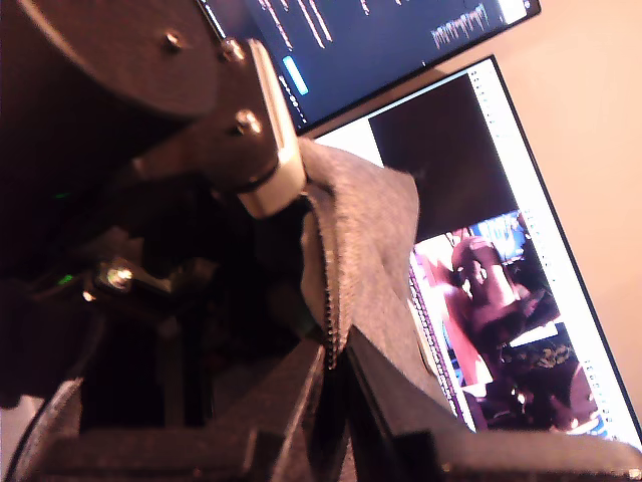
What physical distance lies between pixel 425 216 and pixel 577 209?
0.181 meters

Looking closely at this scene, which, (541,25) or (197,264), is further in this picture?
(541,25)

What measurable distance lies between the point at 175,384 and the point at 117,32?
111 mm

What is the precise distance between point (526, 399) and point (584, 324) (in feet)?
0.352

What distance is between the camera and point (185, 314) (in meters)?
0.160

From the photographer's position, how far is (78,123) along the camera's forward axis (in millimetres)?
103

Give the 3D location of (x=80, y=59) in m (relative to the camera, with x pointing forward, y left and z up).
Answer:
(0.091, 0.050, 0.037)

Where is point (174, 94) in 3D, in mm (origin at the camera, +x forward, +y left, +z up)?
(110, 37, 36)

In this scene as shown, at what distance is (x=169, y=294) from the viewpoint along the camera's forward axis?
0.511ft

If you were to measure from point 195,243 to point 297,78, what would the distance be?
476 millimetres

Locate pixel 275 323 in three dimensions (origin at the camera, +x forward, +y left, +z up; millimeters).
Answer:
(159, 18, -28)

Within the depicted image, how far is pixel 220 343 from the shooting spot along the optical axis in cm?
16.0

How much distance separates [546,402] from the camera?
52.0 cm

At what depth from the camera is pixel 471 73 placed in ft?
1.869

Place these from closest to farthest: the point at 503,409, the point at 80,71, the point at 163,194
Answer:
the point at 80,71
the point at 163,194
the point at 503,409

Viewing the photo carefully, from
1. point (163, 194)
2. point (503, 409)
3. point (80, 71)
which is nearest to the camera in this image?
point (80, 71)

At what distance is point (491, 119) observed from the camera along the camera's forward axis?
0.560 meters

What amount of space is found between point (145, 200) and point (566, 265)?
51.0 centimetres

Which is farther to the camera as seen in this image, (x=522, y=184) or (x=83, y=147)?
(x=522, y=184)

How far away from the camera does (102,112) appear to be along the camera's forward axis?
0.101 metres

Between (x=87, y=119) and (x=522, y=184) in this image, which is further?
(x=522, y=184)

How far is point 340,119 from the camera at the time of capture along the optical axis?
610mm

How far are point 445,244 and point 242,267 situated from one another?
1.442 feet
